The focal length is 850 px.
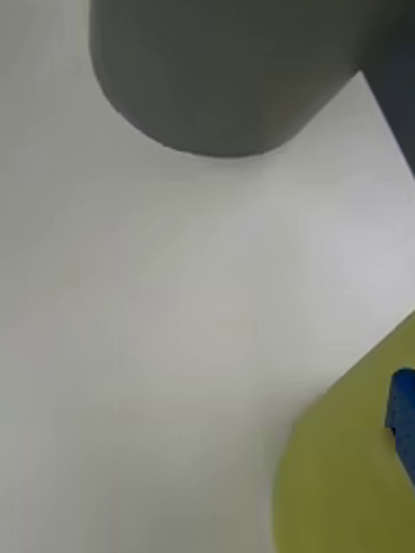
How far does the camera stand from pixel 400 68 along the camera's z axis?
4.950ft

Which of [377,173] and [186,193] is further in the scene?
[377,173]

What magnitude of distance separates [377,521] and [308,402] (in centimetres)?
17.2

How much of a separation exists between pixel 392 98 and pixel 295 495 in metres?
1.172

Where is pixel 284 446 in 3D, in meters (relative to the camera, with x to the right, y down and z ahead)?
(0.038, 0.087, 0.472)

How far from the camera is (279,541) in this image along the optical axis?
0.446m

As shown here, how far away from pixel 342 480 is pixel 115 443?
14.2 cm

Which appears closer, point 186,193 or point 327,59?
point 327,59

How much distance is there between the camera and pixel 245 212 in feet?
1.677

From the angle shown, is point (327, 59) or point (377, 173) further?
point (377, 173)

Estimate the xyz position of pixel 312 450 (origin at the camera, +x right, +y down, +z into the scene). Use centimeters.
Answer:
(4.5, 7.5, 40.1)

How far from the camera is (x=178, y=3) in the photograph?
1.213 feet

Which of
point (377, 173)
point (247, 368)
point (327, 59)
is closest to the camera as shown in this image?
point (327, 59)

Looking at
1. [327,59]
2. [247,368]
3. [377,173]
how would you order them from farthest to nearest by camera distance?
[377,173]
[247,368]
[327,59]

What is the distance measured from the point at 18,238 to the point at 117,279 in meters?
0.060

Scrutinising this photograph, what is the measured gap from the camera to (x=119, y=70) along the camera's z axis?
1.529ft

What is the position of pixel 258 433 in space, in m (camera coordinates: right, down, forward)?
(0.025, 0.081, 0.471)

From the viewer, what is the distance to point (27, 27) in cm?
51.7

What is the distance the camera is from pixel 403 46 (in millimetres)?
1527

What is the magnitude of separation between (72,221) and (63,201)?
13mm

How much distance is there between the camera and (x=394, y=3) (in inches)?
14.25

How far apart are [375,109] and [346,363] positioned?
6.67 inches

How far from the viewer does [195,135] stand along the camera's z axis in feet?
1.590
